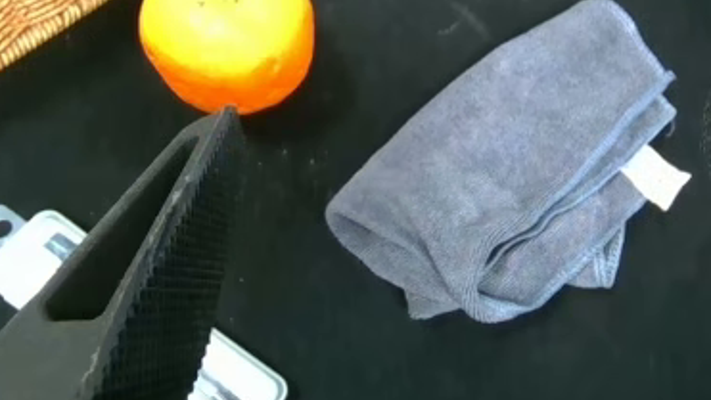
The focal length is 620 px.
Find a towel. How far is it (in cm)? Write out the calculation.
Pixel: (514, 180)
Opposite edges: (447, 88), (615, 277)
Size in the image = sqrt((615 - 447)**2 + (277 - 88)**2) = 253 px
True size ~ 12.0 cm
Distance from the camera = focal length * true size / size in the image = 620 * 12.0 / 253 = 29.4 cm
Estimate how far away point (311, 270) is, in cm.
27.1
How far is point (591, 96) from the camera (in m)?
0.315
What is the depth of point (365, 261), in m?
0.265
